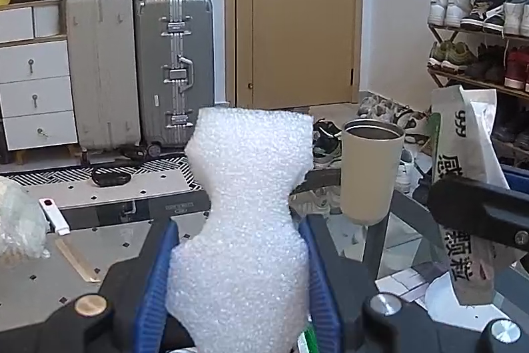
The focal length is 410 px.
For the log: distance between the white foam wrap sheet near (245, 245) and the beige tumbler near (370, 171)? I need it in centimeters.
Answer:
42.0 centimeters
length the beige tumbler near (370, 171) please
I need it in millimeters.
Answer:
139 millimeters
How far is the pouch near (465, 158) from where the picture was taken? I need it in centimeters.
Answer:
12.5 centimeters
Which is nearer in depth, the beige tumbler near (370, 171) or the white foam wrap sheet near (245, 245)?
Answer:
the white foam wrap sheet
